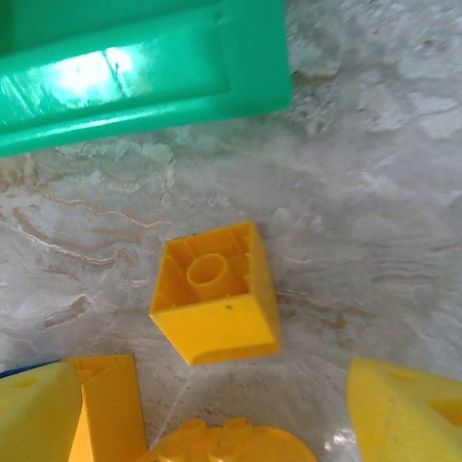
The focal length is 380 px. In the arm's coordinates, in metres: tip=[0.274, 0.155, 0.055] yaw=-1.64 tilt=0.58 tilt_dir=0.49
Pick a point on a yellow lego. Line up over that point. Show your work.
Yellow lego: pixel (213, 305)
Where the gripper would land: (237, 355)
Gap right in the image ~ -0.003 m
Gap up in the image ~ 0.017 m
Image right, in the arm's axes = (cos(yaw), sin(yaw)) = (cos(-1.64), sin(-1.64)) = (-0.069, -0.998)
Image up, in the arm's axes = (-sin(yaw), cos(yaw)) = (0.998, -0.069)
Move = gap right * image right + gap up * image up = -0.003 * (-0.069, -0.998) + 0.017 * (0.998, -0.069) = (0.017, 0.002) m
Target = tip + move = (0.274, 0.155) + (0.017, 0.002) = (0.291, 0.157) m
Distance to move = sqrt(0.017**2 + 0.002**2) = 0.017 m
Lined up before moving (within 0.02 m)? 0.017 < 0.02, so yes
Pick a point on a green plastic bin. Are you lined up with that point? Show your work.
Green plastic bin: pixel (0, 77)
Where the gripper would land: (237, 355)
Gap right in the image ~ -0.058 m
Gap up in the image ~ 0.081 m
Image right, in the arm's axes = (cos(yaw), sin(yaw)) = (cos(-1.64), sin(-1.64)) = (-0.069, -0.998)
Image up, in the arm's axes = (-sin(yaw), cos(yaw)) = (0.998, -0.069)
Move = gap right * image right + gap up * image up = -0.058 * (-0.069, -0.998) + 0.081 * (0.998, -0.069) = (0.085, 0.052) m
Target = tip + move = (0.274, 0.155) + (0.085, 0.052) = (0.359, 0.207) m
Distance to move = sqrt(0.085**2 + 0.052**2) = 0.100 m
Lined up (within 0.02 m)? 0.100 >= 0.02, so no
